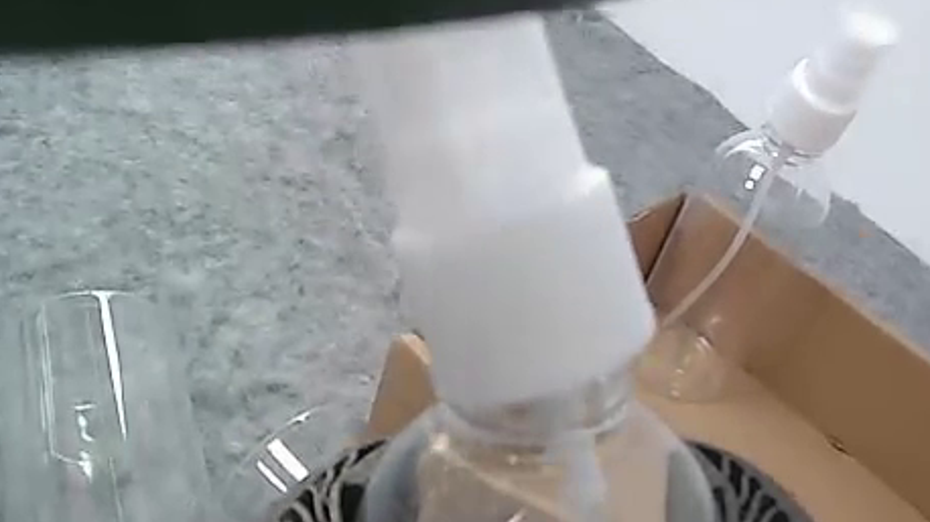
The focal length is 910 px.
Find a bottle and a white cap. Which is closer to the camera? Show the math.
Bottle: pixel (762, 179), depth ≈ 29.3 cm
White cap: pixel (813, 112), depth ≈ 26.3 cm
Compare the depths: 26.3 < 29.3
Closer to the camera: white cap
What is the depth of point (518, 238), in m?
0.08
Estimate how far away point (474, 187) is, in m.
0.08
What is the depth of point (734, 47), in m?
0.53
